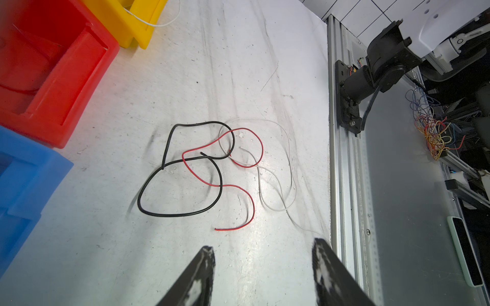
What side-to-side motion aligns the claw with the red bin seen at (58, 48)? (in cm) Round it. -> 20 cm to the left
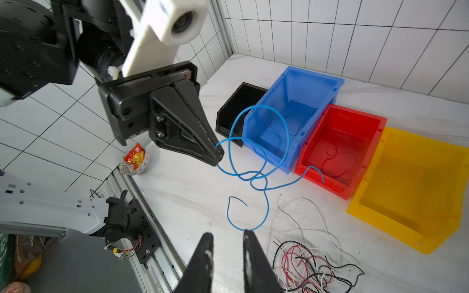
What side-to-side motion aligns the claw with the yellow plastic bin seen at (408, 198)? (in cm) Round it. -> 37 cm to the right
